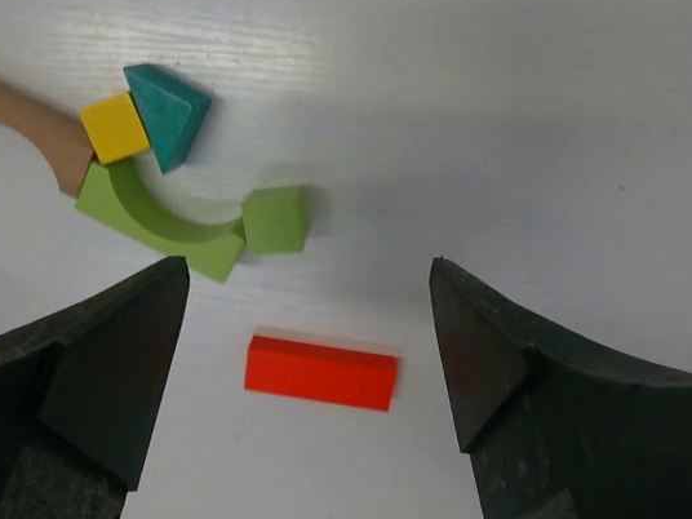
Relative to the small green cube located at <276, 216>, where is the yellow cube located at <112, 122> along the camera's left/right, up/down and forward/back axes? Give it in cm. 6.8 left, 4.0 up, 0.6 back
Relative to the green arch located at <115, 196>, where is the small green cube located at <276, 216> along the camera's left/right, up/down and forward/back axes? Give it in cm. 7.1 right, 0.8 down, 0.4 back
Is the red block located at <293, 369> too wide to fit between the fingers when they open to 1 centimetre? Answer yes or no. yes
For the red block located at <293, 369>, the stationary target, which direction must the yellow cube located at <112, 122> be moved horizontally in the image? right
